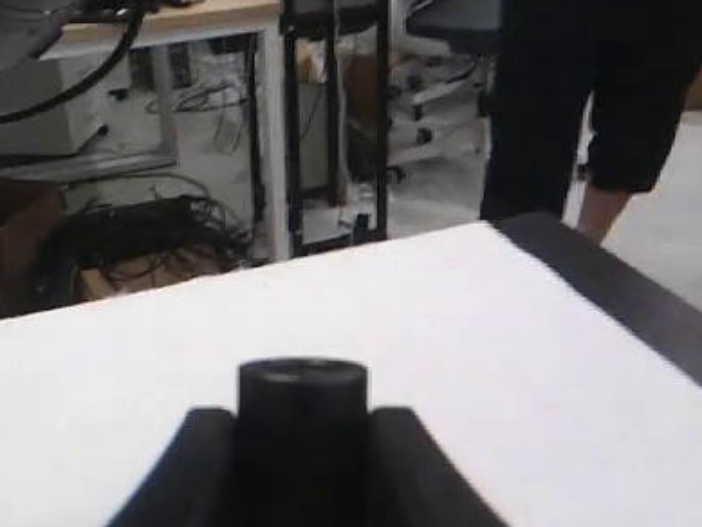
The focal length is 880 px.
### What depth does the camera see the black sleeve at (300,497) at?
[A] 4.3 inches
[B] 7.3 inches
[A]

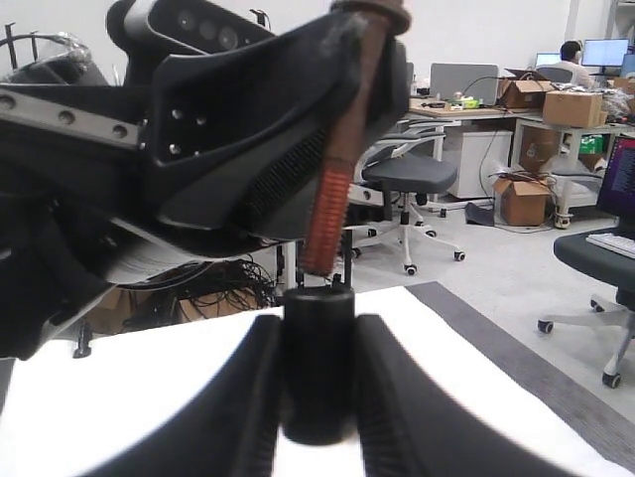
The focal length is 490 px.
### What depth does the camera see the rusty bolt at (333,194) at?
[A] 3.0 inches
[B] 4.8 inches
[B]

